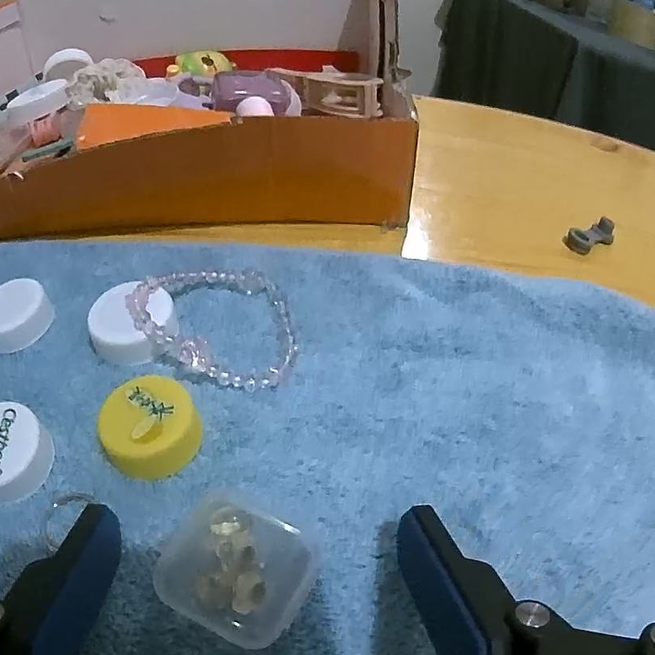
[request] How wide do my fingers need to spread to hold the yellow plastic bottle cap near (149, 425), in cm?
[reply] 2.8 cm
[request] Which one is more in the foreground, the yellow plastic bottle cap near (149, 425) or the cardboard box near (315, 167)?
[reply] The yellow plastic bottle cap
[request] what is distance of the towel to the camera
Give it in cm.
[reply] 12.6 cm
